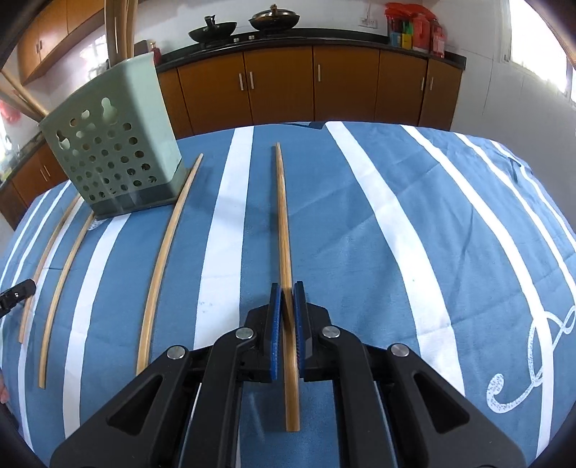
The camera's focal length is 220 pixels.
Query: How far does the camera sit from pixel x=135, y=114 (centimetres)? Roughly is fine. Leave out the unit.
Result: 12
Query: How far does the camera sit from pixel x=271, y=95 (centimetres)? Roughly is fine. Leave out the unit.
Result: 112
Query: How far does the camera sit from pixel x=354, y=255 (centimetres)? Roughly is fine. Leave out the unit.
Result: 15
